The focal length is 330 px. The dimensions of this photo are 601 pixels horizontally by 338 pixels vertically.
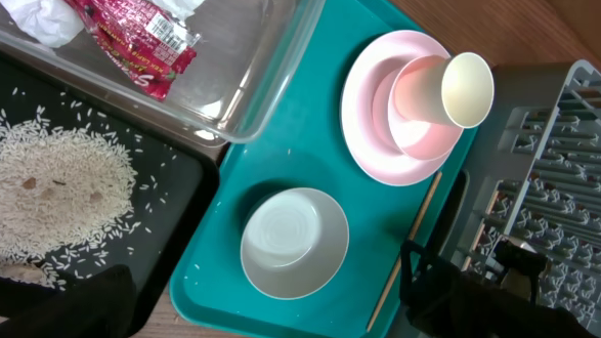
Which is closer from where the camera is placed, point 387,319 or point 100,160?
point 100,160

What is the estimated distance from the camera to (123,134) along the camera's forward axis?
0.31 metres

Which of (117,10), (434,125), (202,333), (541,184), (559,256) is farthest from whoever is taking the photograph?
(559,256)

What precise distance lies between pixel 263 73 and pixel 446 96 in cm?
19.4

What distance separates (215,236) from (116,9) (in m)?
0.23

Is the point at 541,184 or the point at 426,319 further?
the point at 541,184

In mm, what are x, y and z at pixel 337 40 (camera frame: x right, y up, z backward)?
(42, 146, -377)

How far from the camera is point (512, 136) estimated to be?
16.90 inches

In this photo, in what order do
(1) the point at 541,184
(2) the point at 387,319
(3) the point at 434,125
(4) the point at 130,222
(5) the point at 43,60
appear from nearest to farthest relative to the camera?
(5) the point at 43,60
(4) the point at 130,222
(3) the point at 434,125
(2) the point at 387,319
(1) the point at 541,184

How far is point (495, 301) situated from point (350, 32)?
35.9cm

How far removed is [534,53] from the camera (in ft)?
1.73

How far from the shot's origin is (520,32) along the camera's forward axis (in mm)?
505

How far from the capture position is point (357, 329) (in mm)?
455

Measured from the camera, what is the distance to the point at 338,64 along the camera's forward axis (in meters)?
0.38

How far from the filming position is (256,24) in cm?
33.5

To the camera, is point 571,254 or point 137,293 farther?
point 571,254

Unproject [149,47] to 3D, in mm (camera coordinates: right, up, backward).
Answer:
(-119, 96, -259)

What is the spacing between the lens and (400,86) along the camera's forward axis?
1.227 ft

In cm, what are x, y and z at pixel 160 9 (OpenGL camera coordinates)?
(-11.2, 12.7, -26.1)

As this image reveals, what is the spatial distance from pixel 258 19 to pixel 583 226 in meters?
0.59

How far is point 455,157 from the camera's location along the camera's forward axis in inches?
18.30

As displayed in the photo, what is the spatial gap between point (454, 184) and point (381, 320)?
0.21 metres

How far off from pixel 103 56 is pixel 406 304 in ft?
1.23
